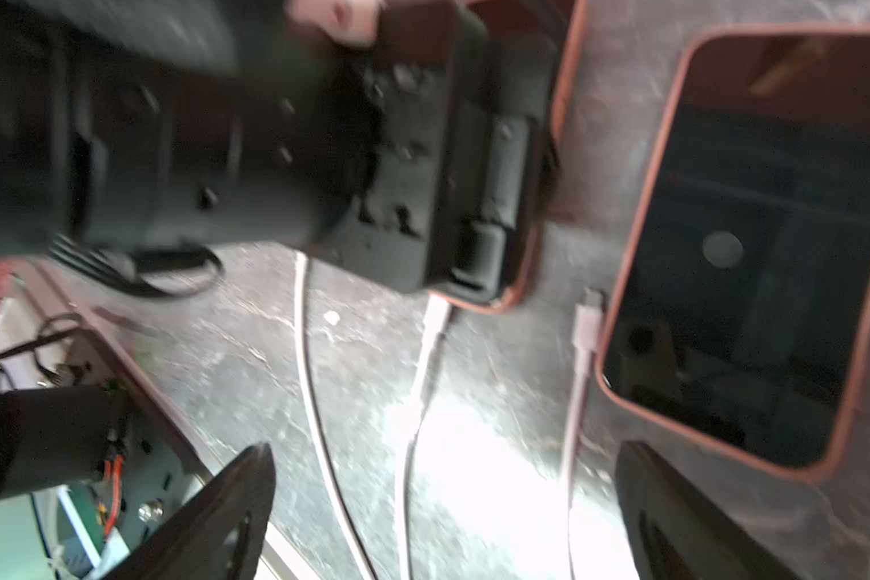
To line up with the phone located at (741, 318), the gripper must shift right.
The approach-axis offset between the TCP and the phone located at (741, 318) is 5.2 cm.
